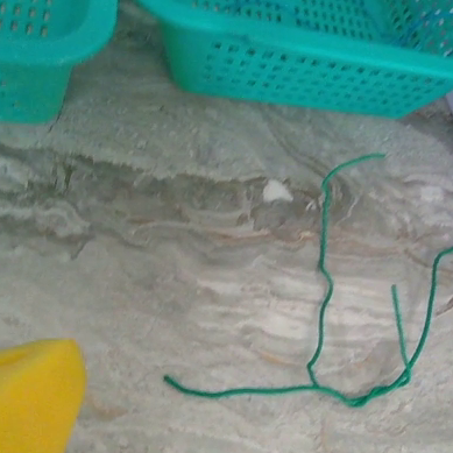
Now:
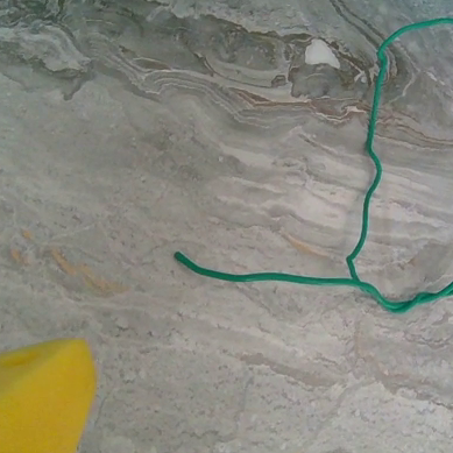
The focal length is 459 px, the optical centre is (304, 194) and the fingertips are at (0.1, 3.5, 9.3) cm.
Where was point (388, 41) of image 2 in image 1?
[329, 176]
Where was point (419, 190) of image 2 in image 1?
[369, 295]
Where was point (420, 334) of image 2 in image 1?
[380, 424]
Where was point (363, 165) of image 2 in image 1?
[318, 281]
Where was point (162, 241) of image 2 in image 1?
[153, 367]
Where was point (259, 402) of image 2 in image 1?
out of view
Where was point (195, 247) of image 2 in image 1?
[180, 369]
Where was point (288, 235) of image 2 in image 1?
[258, 349]
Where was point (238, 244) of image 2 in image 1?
[216, 362]
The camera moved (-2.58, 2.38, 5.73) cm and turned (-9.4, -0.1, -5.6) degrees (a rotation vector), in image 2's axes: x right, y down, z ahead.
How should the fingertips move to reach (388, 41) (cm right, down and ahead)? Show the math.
Same point in image 1: (329, 176)
Lens distortion: small
Corrected for the turn = (329, 176) rotated by (9.4, 0.1, 5.6) degrees = (336, 102)
Disparity in y = 102 - 41 = 61 px
Pixels from centre = 102 - 194 = -92 px
Depth = (focal length * move down - pixels from centre * move ahead) / disparity = (459 * 2.38 - (-92) * 5.73) / 61 = (1092.42 - (-527.16)) / 61 = 1619.58 / 61 = 26.6 cm
Right of the camera = (x - centre x) * depth / focal length = (388 - 304) * 26.6 / 459 = 4.9 cm
Down from the camera = (y - centre y) * depth / focal length = (41 - 194) * 26.6 / 459 = -8.9 cm
Offset = (right, down, depth) - fingertips = (4.9, -8.9, 26.6) - (0.1, 3.5, 9.3) = (4.8, -12.4, 17.3) cm
Between the fingers? no
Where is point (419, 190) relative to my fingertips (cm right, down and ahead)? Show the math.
Same point in image 1: (369, 295)
Lens distortion: small
Corrected for the turn = (369, 295) rotated by (9.4, 0.1, 5.6) degrees = (362, 224)
Disparity in x = 362 - 419 = -57 px
Pixels from centre = 362 - 304 = 58 px
Depth = (focal length * move right - pixels from centre * move ahead) / disparity = (459 * (-2.58) - 58 * 5.73) / (-57) = (-1184.22 - 332.34) / (-57) = -1516.56 / (-57) = 26.6 cm
Right of the camera = (x - centre x) * depth / focal length = (419 - 304) * 26.6 / 459 = 6.7 cm
Down from the camera = (y - centre y) * depth / focal length = (190 - 194) * 26.6 / 459 = -0.2 cm
Offset = (right, down, depth) - fingertips = (6.7, -0.2, 26.6) - (0.1, 3.5, 9.3) = (6.6, -3.7, 17.3) cm
Between the fingers? no
